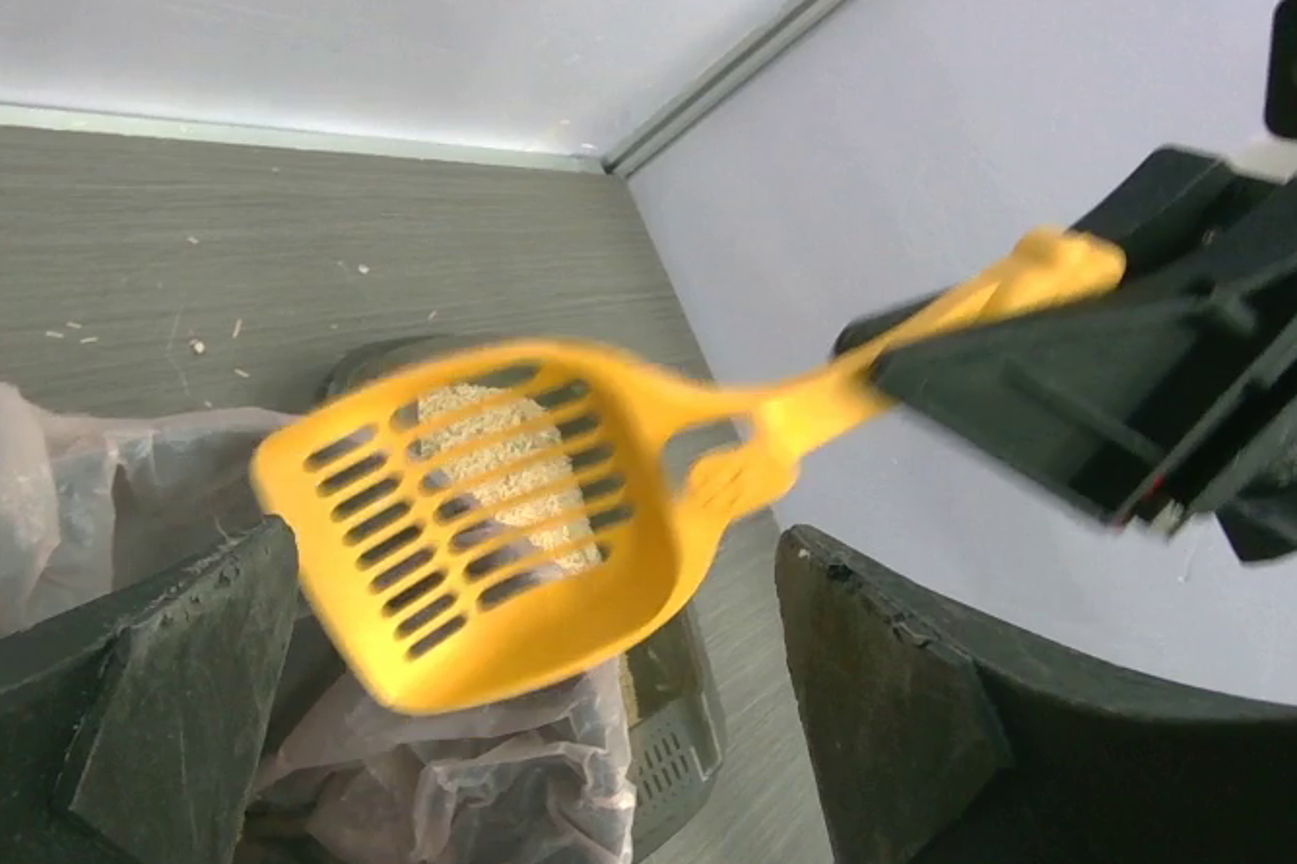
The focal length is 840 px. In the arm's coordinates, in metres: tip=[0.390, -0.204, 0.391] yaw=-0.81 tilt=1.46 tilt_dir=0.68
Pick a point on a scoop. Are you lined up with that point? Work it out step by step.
Scoop: pixel (459, 630)
Where the gripper would land, going straight down: (55, 792)
Offset right in the picture ~ 0.055 m
Offset up in the picture ~ 0.023 m
Picture right, in the arm's axes = (cos(yaw), sin(yaw)) = (cos(-0.81), sin(-0.81)) = (0.689, -0.724)
Picture up, in the arm's axes = (-sin(yaw), cos(yaw)) = (0.724, 0.689)
Move = offset right * picture right + offset up * picture up = 0.055 * (0.689, -0.724) + 0.023 * (0.724, 0.689) = (0.055, -0.024) m
Goal = tip + move = (0.390, -0.204) + (0.055, -0.024) = (0.445, -0.228) m
Length of the move = sqrt(0.055**2 + (-0.024)**2) = 0.060 m
Lined up (within 0.02 m)? 0.060 >= 0.02, so no
